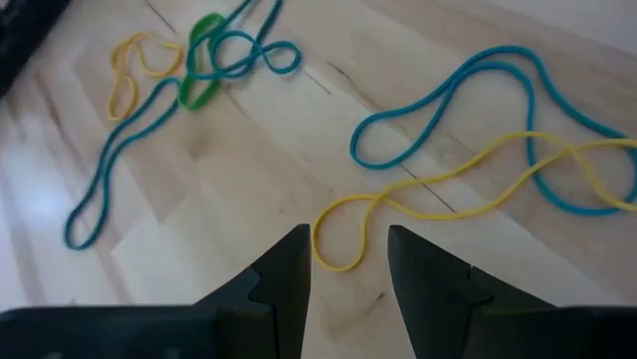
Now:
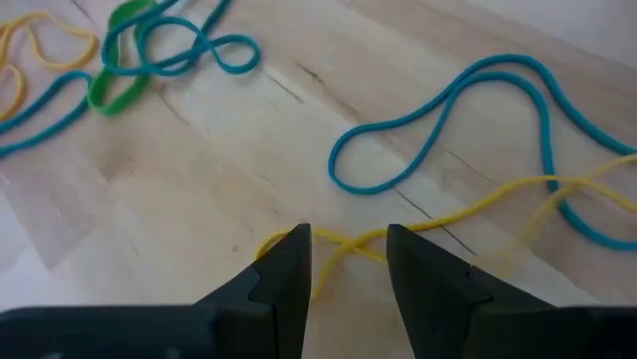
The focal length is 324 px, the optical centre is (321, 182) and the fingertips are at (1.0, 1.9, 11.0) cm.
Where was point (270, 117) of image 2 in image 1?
[307, 108]
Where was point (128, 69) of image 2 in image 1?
[204, 74]
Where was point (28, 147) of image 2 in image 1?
[141, 137]
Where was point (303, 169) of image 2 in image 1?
[331, 149]
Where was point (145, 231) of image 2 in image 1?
[221, 198]
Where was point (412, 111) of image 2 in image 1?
[420, 99]
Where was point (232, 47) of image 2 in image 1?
[278, 52]
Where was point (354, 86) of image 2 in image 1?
[374, 80]
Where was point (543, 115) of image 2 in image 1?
[531, 99]
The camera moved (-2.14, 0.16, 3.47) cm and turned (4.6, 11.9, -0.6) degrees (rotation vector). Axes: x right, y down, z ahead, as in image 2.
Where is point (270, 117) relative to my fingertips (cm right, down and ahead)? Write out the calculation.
In image 1: (307, 108)
Lens distortion: small
Corrected for the turn = (307, 108) rotated by (-4.6, -11.9, 0.6) degrees = (239, 133)
Disparity in x = 239 - 270 = -31 px
Pixels from centre = 239 - 321 = -82 px
Depth = (focal length * move right - pixels from centre * move ahead) / disparity = (324 * (-2.14) - (-82) * 3.47) / (-31) = (-693.36 - (-284.54)) / (-31) = -408.82 / (-31) = 13.2 cm
Right of the camera = (x - centre x) * depth / focal length = (270 - 321) * 13.2 / 324 = -2.1 cm
Down from the camera = (y - centre y) * depth / focal length = (117 - 182) * 13.2 / 324 = -2.6 cm
Offset = (right, down, depth) - fingertips = (-2.1, -2.6, 13.2) - (1.0, 1.9, 11.0) = (-3.1, -4.5, 2.2) cm
Between the fingers? no
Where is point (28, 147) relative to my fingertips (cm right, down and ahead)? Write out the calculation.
In image 1: (141, 137)
Lens distortion: small, but the parallax is too slight for a reliable depth
Depth by eye: about 16.6 cm
Right of the camera: about -15.3 cm
Down from the camera: about -1.8 cm
Offset = (right, down, depth) - fingertips = (-15.3, -1.8, 16.6) - (1.0, 1.9, 11.0) = (-16.3, -3.7, 5.6) cm
Between the fingers? no
